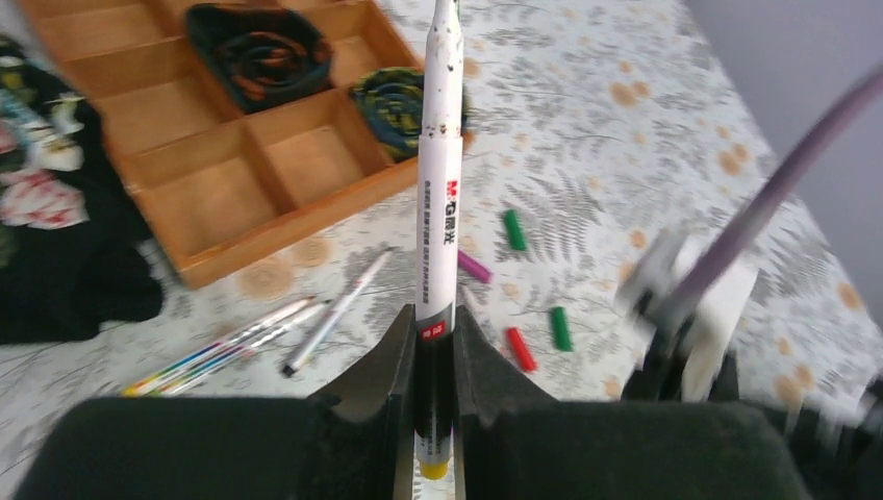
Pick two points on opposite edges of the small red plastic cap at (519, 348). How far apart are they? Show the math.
Actual span ≈ 4.3 cm
Edges: (508, 327), (532, 371)
Apparent span = sqrt((532 - 508)^2 + (371 - 327)^2) = 50 px
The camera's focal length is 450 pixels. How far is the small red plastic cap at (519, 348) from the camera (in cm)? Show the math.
Distance from the camera = focal length * actual span / apparent span = 450 * 4.3 / 50 = 38.7 cm
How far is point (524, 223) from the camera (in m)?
0.45
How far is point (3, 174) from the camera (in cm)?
27.5
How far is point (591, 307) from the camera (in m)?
0.45
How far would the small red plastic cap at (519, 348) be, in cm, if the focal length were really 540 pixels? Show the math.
Distance from the camera = focal length * actual span / apparent span = 540 * 4.3 / 50 = 46.4 cm
